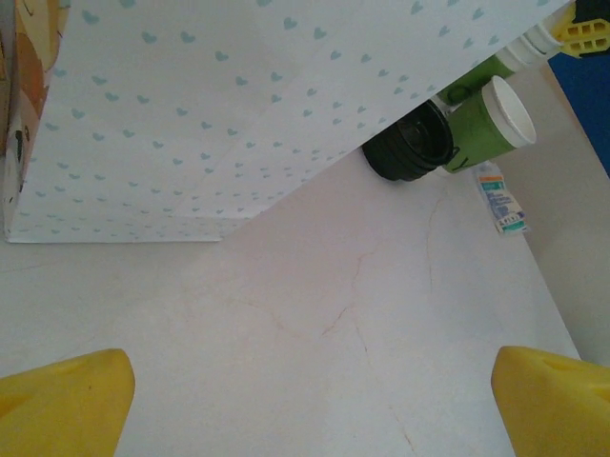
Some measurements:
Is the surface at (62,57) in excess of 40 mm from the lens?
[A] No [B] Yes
B
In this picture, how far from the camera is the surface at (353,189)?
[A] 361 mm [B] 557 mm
A
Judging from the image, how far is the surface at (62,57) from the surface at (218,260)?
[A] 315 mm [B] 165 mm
B
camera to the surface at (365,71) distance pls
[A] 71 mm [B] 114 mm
B
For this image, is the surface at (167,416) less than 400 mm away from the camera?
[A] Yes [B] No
A
